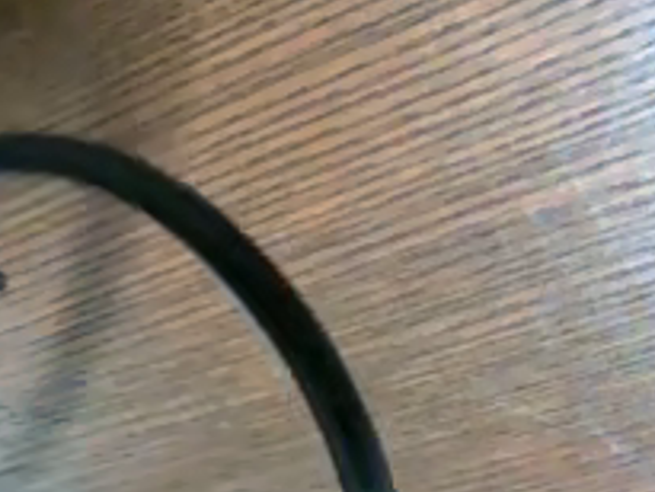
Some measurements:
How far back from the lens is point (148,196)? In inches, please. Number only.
5.8

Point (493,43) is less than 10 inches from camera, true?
yep

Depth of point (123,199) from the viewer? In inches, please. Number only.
5.9

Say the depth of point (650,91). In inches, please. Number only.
5.7

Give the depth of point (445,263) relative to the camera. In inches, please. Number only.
6.2

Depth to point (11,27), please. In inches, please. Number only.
5.4

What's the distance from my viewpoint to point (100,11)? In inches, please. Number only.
5.3

